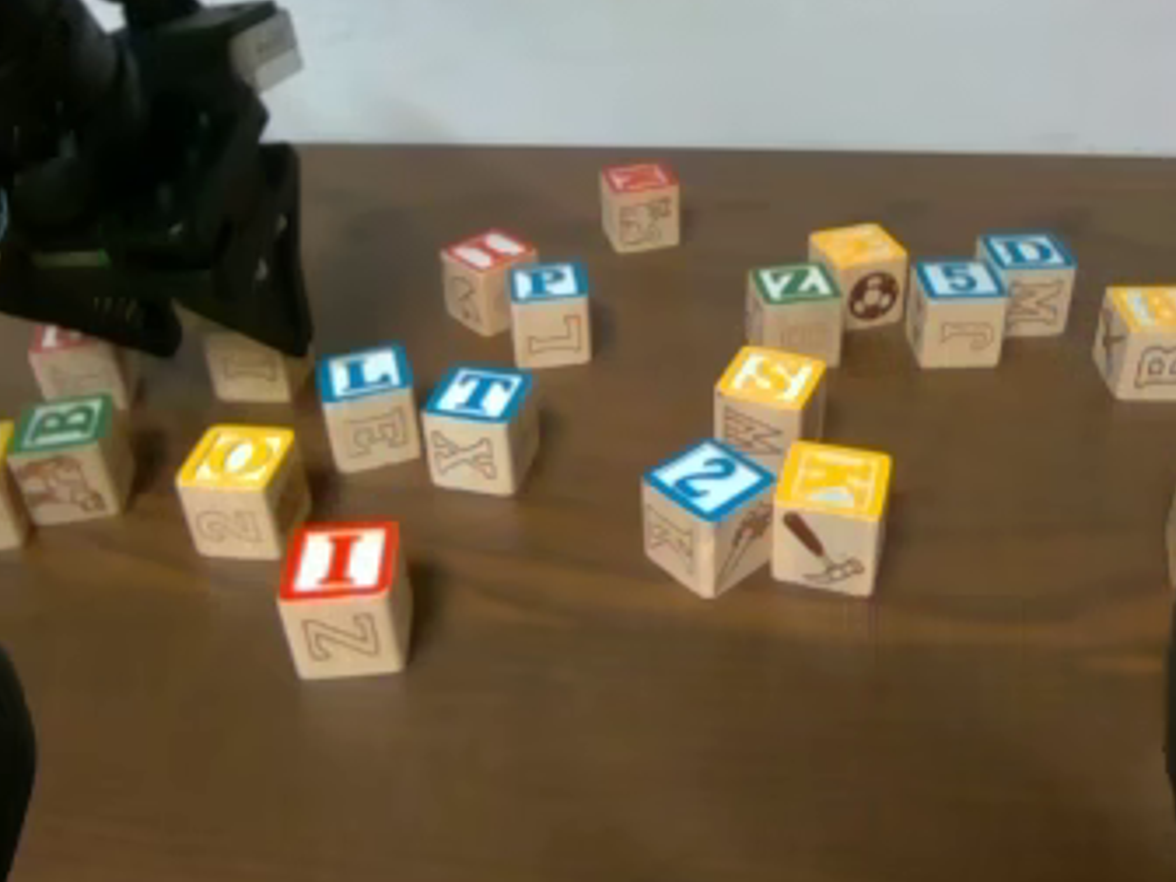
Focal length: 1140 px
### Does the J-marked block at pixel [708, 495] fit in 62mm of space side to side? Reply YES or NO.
YES

